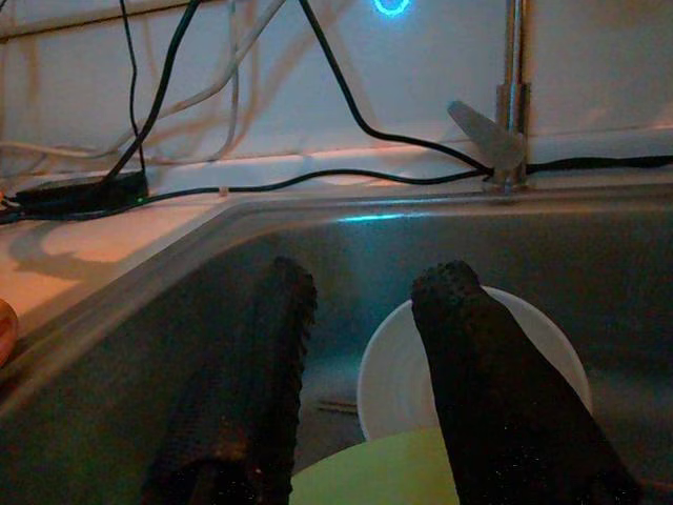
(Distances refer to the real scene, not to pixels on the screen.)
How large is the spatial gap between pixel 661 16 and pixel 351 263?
325mm

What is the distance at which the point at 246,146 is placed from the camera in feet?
1.579

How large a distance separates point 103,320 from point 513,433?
0.754ft

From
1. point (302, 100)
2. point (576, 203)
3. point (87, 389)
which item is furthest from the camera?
point (302, 100)

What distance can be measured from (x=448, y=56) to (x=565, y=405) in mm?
395

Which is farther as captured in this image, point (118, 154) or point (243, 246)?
point (118, 154)

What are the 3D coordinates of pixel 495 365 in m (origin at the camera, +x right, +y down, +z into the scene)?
(0.025, 0.019, 0.066)

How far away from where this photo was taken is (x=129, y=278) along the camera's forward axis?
278 mm

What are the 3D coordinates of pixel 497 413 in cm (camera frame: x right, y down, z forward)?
(2.4, 2.5, 6.2)

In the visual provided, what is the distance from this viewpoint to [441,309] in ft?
0.288

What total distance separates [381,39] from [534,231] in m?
0.228

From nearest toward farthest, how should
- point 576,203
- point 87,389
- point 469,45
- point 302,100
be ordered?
point 87,389 < point 576,203 < point 469,45 < point 302,100

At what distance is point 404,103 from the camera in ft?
1.381

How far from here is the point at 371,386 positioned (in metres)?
0.340

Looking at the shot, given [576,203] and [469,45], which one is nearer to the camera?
[576,203]

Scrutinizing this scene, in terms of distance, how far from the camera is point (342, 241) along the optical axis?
38.1 cm

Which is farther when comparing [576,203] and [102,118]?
[102,118]

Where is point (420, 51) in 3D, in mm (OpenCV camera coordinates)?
(79, -185, 397)

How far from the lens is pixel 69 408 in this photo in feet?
0.657

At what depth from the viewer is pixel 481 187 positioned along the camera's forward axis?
0.370 metres

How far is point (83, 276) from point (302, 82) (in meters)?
0.277

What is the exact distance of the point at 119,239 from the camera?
37.1cm

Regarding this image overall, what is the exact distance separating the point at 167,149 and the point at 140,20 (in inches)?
5.36
